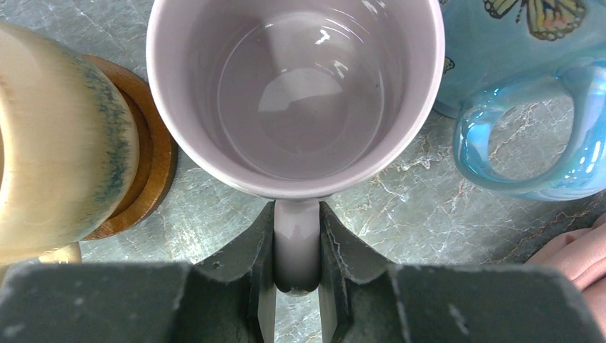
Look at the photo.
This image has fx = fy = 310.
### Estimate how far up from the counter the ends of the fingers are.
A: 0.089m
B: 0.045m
B

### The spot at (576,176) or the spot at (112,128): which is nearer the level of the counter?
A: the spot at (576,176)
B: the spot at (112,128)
B

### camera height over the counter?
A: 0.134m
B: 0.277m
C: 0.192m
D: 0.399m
C

